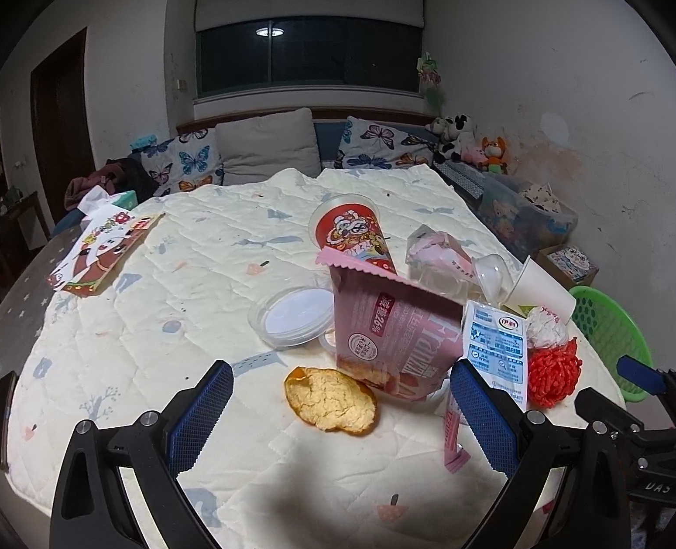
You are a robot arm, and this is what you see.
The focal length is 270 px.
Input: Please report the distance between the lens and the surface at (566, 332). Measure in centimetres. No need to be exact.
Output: 19
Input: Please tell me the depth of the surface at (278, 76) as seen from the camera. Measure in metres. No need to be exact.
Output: 1.86
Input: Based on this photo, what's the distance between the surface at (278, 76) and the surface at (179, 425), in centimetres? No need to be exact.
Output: 260
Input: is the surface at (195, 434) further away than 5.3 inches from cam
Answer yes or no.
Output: No.
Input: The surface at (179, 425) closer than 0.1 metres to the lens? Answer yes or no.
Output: Yes.
